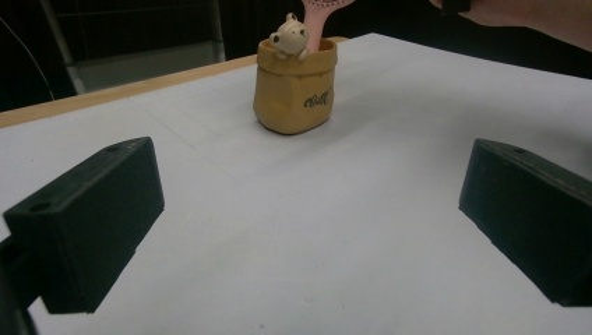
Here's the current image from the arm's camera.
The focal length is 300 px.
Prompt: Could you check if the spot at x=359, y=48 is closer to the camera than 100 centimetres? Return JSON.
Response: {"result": true}

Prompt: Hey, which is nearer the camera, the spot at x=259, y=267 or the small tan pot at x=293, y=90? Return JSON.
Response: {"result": "spot at x=259, y=267"}

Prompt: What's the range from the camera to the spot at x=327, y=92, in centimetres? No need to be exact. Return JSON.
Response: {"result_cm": 29}

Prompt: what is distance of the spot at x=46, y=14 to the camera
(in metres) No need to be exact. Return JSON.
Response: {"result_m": 1.19}

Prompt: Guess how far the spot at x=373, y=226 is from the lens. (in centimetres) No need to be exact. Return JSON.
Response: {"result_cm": 20}

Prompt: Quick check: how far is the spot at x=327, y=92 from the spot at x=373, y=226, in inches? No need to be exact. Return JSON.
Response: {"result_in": 6}

